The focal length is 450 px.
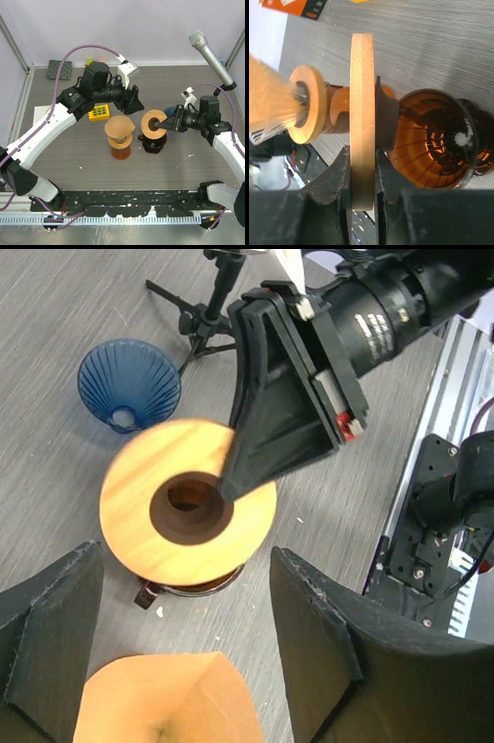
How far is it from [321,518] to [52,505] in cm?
29.2

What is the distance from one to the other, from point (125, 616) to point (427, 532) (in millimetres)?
357

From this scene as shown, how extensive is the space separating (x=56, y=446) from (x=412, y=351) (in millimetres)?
489

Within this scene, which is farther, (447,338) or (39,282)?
(447,338)

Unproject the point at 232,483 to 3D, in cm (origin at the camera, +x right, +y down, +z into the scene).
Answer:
(-1.0, -0.8, 29.3)

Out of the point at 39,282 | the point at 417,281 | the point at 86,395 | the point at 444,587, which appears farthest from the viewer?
the point at 444,587

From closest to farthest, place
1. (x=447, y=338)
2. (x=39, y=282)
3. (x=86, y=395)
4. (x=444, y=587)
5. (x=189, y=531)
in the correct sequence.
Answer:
(x=189, y=531)
(x=86, y=395)
(x=39, y=282)
(x=444, y=587)
(x=447, y=338)

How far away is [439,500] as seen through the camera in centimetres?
52.6

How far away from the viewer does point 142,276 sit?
0.54 m

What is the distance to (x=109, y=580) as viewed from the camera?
425 mm

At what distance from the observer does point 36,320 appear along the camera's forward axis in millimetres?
475

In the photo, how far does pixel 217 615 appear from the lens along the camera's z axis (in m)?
0.45

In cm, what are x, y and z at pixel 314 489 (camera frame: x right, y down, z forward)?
(7.6, -0.7, 53.3)

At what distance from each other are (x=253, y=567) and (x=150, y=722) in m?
0.23

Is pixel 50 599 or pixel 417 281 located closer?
pixel 50 599

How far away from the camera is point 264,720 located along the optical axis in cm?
44.0

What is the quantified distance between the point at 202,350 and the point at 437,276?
0.30 metres

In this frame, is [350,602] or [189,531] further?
[189,531]

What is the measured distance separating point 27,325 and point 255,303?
33.7 cm

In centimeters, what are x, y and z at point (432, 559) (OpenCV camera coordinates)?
(20.9, 7.3, 54.4)

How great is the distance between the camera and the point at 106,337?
0.50m

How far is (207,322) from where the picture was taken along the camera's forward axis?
461mm

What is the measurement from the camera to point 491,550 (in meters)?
0.59
